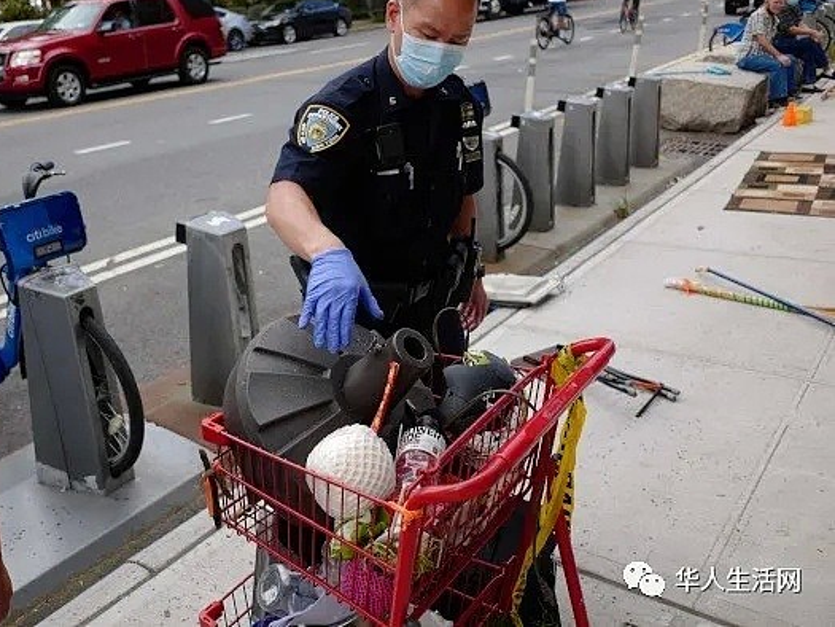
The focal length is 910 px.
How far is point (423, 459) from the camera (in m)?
1.75
